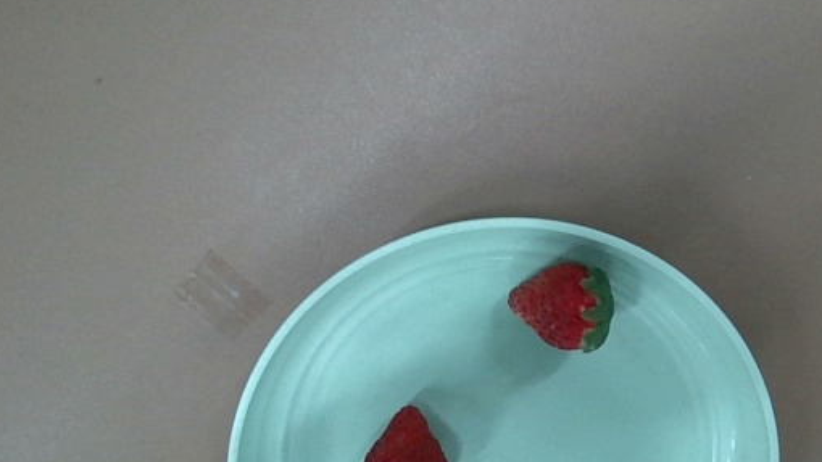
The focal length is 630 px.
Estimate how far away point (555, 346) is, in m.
0.235
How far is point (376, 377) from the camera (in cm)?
23.4
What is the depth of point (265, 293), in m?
0.232
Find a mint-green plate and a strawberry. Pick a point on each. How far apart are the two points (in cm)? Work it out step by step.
Mint-green plate: pixel (550, 432), depth ≈ 24.0 cm
Strawberry: pixel (564, 303), depth ≈ 20.8 cm
Difference across the image ≈ 5.1 cm
Depth difference = 24.0 − 20.8 = 3.2 cm
Total distance = √(difference across the image² + depth difference²) = √(5.1² + 3.2²) = 6.0 cm
